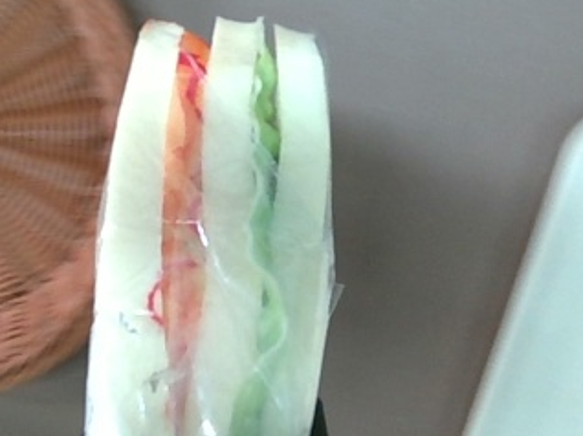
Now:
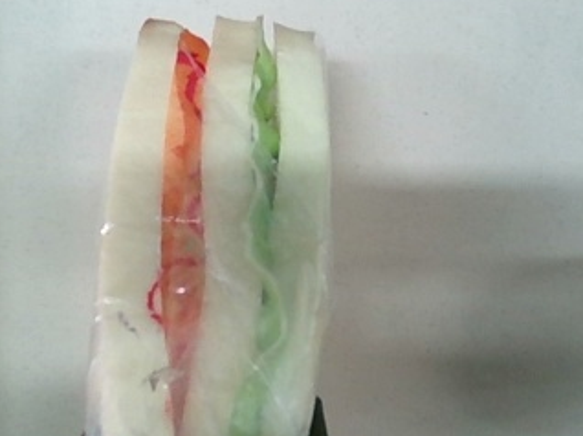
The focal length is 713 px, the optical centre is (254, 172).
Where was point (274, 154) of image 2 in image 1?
moved
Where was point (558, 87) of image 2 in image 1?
out of view
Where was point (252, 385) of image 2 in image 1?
moved
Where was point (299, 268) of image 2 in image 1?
moved
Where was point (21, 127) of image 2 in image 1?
out of view
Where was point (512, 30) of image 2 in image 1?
out of view
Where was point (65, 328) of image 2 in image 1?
out of view
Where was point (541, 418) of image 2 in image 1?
out of view
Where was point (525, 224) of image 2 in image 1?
out of view
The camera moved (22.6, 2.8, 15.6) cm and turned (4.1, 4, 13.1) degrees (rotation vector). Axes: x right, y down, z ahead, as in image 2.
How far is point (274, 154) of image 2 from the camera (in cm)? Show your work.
Same point in image 1: it moved, so can't triangulate
Depth by eye: about 12.9 cm
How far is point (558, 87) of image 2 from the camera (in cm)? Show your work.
Same point in image 1: out of view, so can't triangulate
Depth by eye: about 20.4 cm
